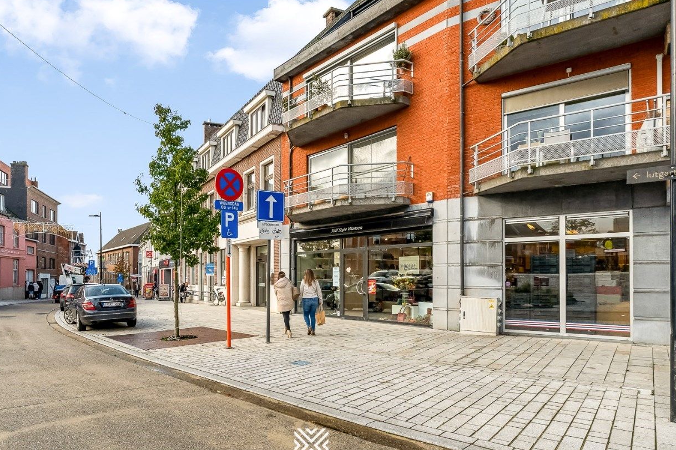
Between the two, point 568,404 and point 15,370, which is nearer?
point 568,404

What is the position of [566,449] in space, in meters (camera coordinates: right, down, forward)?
(2.04, 2.01, 4.54)

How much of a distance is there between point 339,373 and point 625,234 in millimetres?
6916

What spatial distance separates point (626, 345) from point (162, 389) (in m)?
8.82

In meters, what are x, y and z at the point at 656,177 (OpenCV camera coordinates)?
(3.29, -0.50, 5.27)

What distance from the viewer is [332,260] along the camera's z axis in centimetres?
1645

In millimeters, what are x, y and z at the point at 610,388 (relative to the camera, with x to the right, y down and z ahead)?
(3538, 2137, 6629)

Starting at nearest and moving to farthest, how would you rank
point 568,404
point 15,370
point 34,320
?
point 568,404 → point 15,370 → point 34,320

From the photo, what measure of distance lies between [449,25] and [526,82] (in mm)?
2670

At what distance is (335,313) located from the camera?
16172 millimetres

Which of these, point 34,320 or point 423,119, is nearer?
point 423,119

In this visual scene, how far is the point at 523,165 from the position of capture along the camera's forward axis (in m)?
10.6

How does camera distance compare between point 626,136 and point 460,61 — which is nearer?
point 626,136

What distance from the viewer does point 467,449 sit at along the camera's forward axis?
4.49 m

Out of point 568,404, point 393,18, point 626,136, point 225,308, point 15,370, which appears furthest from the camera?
point 225,308

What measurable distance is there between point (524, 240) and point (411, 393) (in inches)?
262

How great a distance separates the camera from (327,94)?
15.2m

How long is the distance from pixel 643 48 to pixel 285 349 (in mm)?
9586

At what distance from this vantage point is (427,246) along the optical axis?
1340cm

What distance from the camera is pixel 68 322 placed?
53.5 feet

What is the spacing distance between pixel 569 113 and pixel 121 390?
9.96 metres

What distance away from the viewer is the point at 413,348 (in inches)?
386

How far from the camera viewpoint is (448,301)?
12.6m
